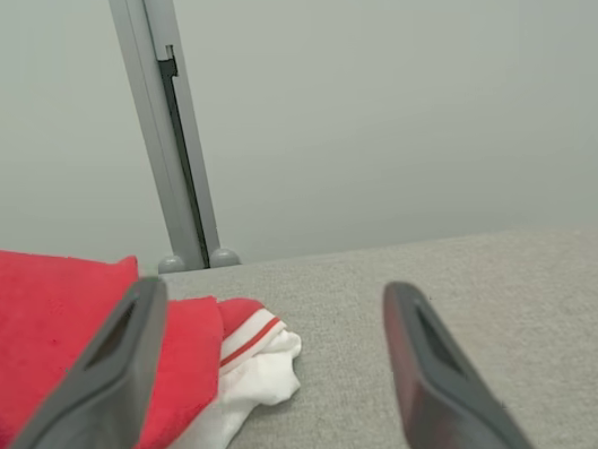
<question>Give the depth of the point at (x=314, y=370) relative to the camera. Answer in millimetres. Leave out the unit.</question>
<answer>283</answer>
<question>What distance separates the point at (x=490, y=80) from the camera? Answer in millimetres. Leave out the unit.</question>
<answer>632</answer>
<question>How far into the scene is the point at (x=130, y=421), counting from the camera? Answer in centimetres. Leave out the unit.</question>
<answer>8.1</answer>
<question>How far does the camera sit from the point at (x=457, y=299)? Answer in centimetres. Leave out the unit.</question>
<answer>33.6</answer>
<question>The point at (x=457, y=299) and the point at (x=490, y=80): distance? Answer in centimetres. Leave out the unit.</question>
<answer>37.7</answer>
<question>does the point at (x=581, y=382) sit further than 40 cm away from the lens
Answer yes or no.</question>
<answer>No</answer>
